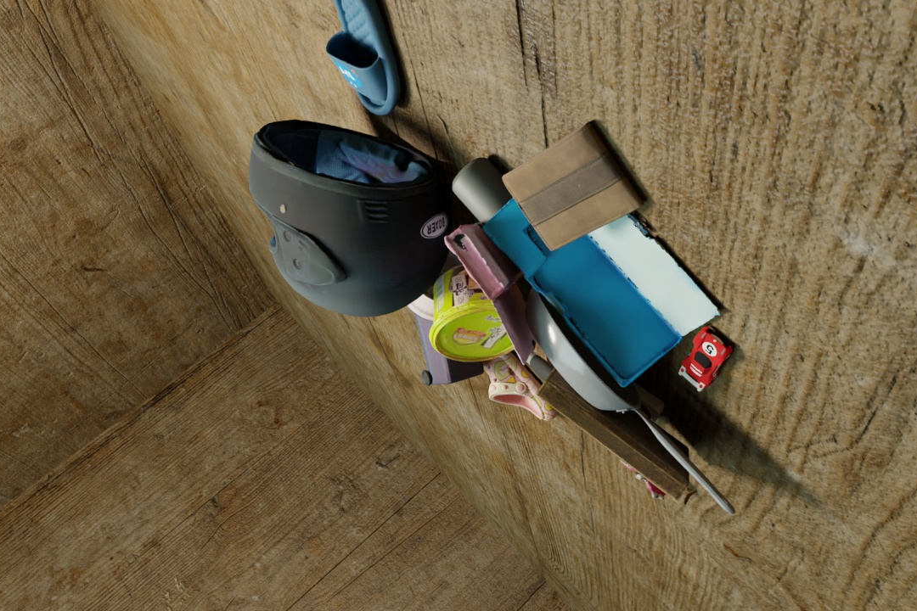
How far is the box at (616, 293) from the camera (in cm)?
85.6
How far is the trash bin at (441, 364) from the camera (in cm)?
138.0
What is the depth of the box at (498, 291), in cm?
98.0
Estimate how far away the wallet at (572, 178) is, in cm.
78.6
